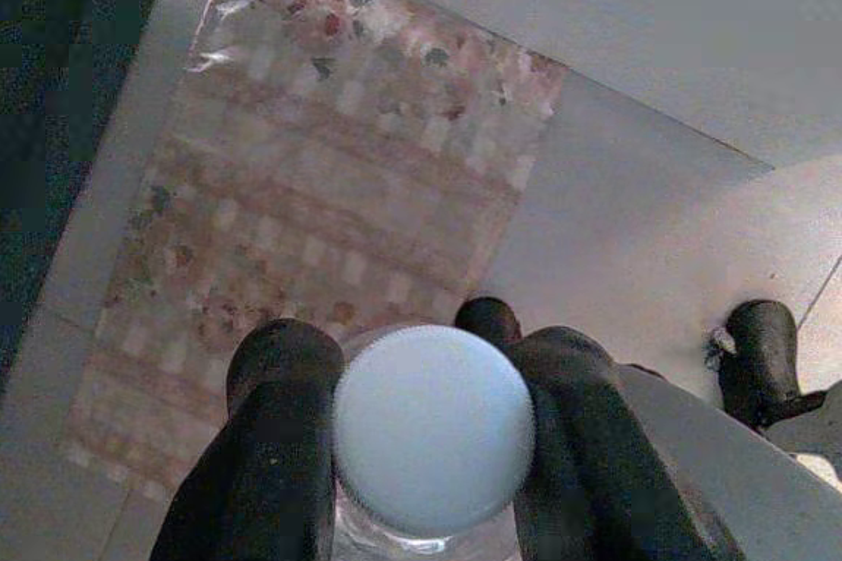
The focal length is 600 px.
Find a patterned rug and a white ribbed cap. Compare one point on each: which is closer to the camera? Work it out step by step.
Patterned rug: pixel (336, 179), depth ≈ 64.7 cm
White ribbed cap: pixel (434, 406), depth ≈ 7.9 cm
Depths: 7.9 < 64.7
Closer to the camera: white ribbed cap
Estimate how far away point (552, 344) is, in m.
0.092
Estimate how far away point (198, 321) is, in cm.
68.5
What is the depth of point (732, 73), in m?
0.471
